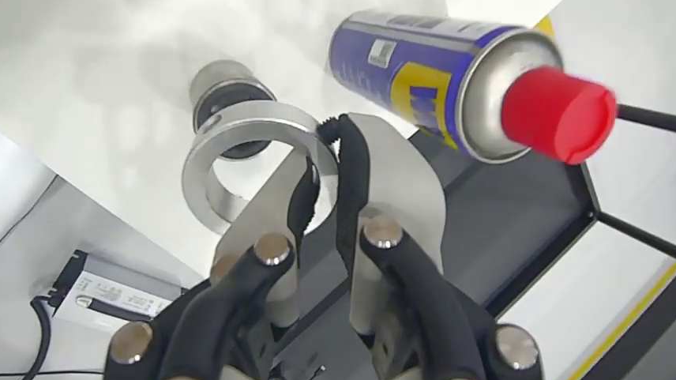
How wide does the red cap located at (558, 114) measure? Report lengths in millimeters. I'd put it at 41 millimeters.
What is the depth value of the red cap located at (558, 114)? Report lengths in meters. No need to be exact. 0.13 meters or so.
